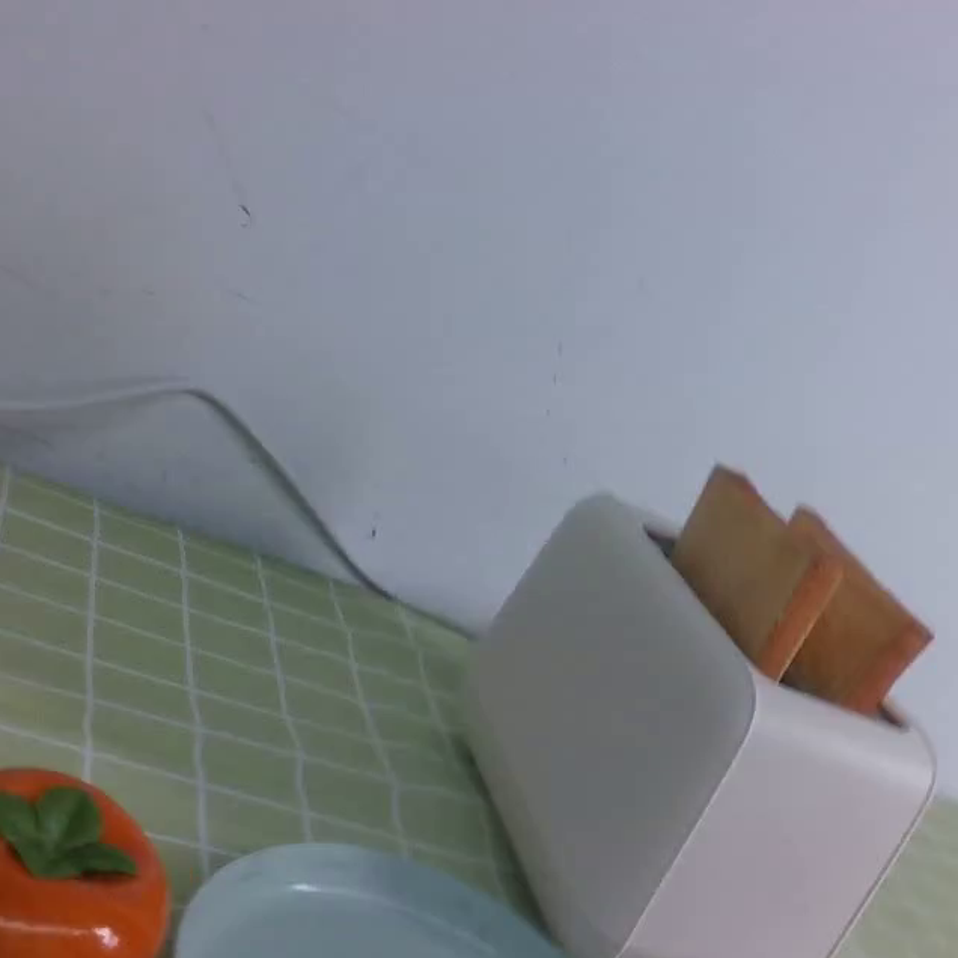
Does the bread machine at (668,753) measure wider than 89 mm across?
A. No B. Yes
B
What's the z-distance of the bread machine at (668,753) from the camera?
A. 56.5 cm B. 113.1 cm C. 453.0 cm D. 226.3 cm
A
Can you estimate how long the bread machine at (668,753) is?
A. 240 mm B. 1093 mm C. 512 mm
A
